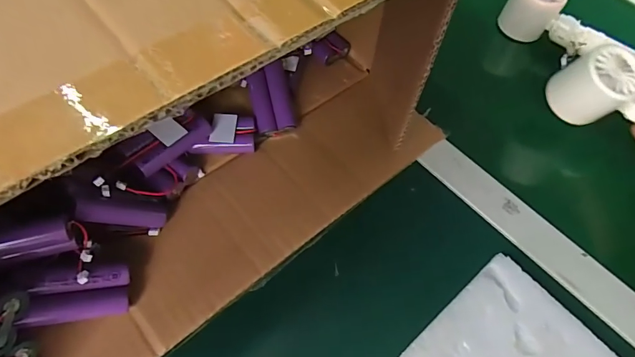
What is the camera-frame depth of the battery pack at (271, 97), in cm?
36.4
